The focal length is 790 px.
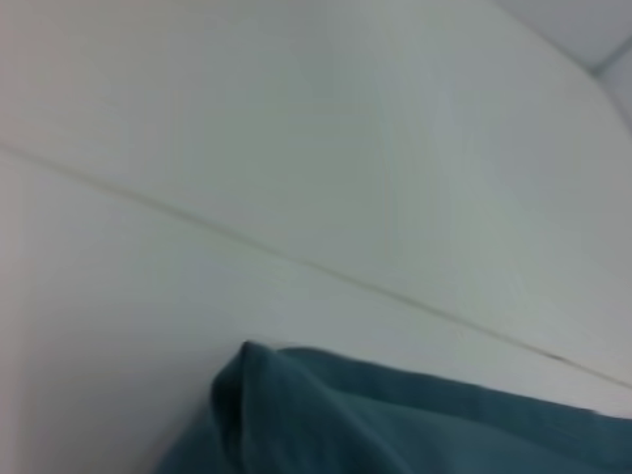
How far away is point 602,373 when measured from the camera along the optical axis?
0.553 meters

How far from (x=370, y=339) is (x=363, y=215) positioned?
0.096 metres

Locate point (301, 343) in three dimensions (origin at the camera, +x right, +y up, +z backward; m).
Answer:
(-0.006, -0.048, -0.357)

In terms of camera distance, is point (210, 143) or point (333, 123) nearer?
point (210, 143)

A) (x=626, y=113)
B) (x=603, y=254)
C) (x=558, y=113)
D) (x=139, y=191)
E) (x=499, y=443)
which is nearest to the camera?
(x=139, y=191)

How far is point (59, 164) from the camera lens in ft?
1.066

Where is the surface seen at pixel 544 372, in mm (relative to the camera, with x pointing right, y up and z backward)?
(140, -83, -497)

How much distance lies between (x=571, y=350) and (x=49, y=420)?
38.7 centimetres

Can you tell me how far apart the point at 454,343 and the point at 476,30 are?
0.523m

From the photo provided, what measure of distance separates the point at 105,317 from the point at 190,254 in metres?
0.062

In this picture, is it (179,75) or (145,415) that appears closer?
(145,415)

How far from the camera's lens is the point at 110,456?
259 millimetres

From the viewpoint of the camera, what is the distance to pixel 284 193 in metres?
0.424

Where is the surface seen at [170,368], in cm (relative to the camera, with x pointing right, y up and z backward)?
(-5.4, -4.9, -29.6)

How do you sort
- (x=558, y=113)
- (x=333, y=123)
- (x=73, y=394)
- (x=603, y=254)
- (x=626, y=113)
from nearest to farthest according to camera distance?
(x=73, y=394), (x=333, y=123), (x=603, y=254), (x=558, y=113), (x=626, y=113)

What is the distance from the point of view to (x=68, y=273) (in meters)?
0.293

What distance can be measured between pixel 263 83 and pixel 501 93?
1.240ft

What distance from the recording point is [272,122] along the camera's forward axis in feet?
1.514

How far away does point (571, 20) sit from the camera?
104.1 cm

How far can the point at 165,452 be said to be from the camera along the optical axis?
0.899 feet

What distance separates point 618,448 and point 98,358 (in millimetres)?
337

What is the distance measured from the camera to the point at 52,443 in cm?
24.8

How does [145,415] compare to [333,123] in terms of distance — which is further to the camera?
[333,123]
